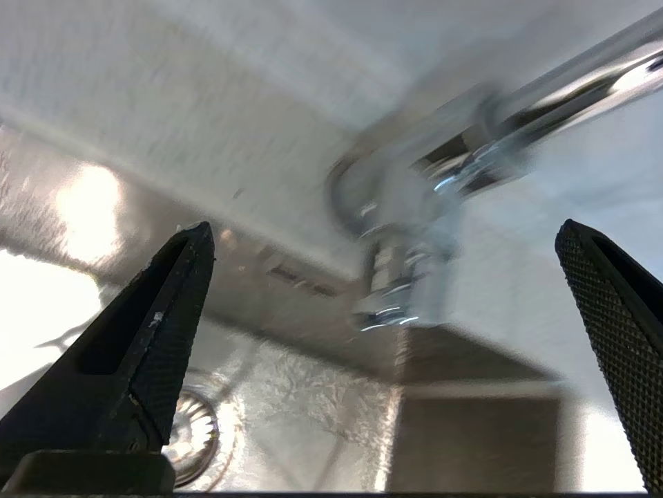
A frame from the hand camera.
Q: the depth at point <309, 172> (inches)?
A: 10.5 inches.
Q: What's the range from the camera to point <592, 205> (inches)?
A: 12.7 inches.
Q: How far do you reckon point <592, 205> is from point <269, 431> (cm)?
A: 37.6 centimetres.
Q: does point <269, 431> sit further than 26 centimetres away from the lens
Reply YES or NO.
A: YES.
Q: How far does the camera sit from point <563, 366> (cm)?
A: 38.2 centimetres.
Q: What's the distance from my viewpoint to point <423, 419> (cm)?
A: 49.2 centimetres.
